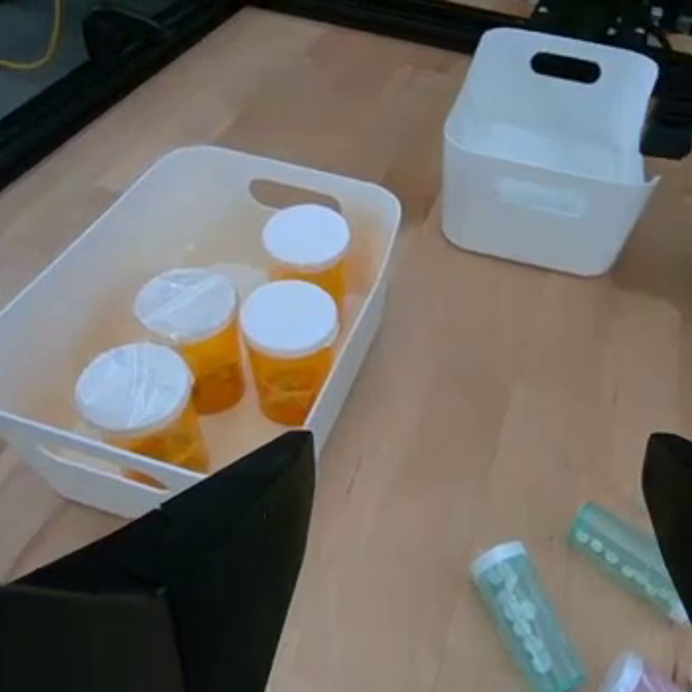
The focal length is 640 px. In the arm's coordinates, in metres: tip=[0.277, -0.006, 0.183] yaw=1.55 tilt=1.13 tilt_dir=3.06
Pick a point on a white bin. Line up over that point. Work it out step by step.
White bin: pixel (547, 186)
Going straight down, the gripper lands: below the picture
Offset right in the picture: about 0.083 m
Offset up in the picture: about 0.294 m
Picture right, in the arm's axes = (cos(yaw), sin(yaw)) = (cos(1.55), sin(1.55)) = (0.021, 1.000)
Picture up, in the arm's axes = (-sin(yaw), cos(yaw)) = (-1.000, 0.021)
Move = offset right * picture right + offset up * picture up = 0.083 * (0.021, 1.000) + 0.294 * (-1.000, 0.021) = (-0.292, 0.089) m
Target = tip + move = (0.277, -0.006) + (-0.292, 0.089) = (-0.015, 0.083) m
Distance to move = sqrt((-0.292)^2 + 0.089^2) = 0.305 m
Lined up before the move (within 0.02 m)? 0.305 >= 0.02, so no
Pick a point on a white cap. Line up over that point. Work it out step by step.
White cap: pixel (288, 316)
Going straight down, the gripper lands: below the picture
Offset right in the picture: about -0.057 m
Offset up in the picture: about 0.159 m
Picture right, in the arm's axes = (cos(yaw), sin(yaw)) = (cos(1.55), sin(1.55)) = (0.021, 1.000)
Picture up, in the arm's axes = (-sin(yaw), cos(yaw)) = (-1.000, 0.021)
Move = offset right * picture right + offset up * picture up = -0.057 * (0.021, 1.000) + 0.159 * (-1.000, 0.021) = (-0.160, -0.054) m
Target = tip + move = (0.277, -0.006) + (-0.160, -0.054) = (0.117, -0.060) m
Distance to move = sqrt((-0.160)^2 + (-0.054)^2) = 0.169 m
Lined up before the move (within 0.02 m)? 0.169 >= 0.02, so no
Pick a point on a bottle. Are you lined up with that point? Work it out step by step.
Bottle: pixel (131, 395)
Going straight down, the gripper lands: below the picture
Offset right in the picture: about -0.112 m
Offset up in the picture: about 0.107 m
Picture right, in the arm's axes = (cos(yaw), sin(yaw)) = (cos(1.55), sin(1.55)) = (0.021, 1.000)
Picture up, in the arm's axes = (-sin(yaw), cos(yaw)) = (-1.000, 0.021)
Move = offset right * picture right + offset up * picture up = -0.112 * (0.021, 1.000) + 0.107 * (-1.000, 0.021) = (-0.109, -0.110) m
Target = tip + move = (0.277, -0.006) + (-0.109, -0.110) = (0.168, -0.116) m
Distance to move = sqrt((-0.109)^2 + (-0.110)^2) = 0.155 m
Lined up (within 0.02 m)? 0.155 >= 0.02, so no
